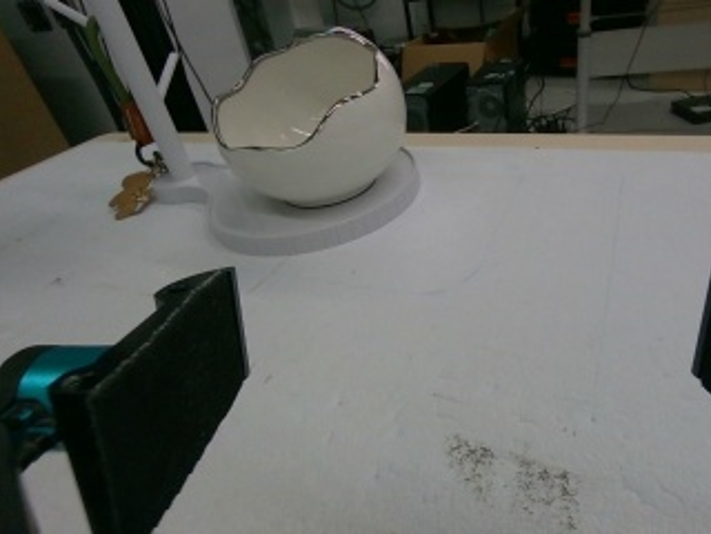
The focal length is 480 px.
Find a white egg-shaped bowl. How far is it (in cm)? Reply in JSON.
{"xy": [314, 87], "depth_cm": 37.7}
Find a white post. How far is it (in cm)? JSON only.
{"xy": [125, 50], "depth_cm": 37.2}
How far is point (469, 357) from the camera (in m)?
0.23
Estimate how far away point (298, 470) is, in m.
0.19
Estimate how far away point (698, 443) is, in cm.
17.7
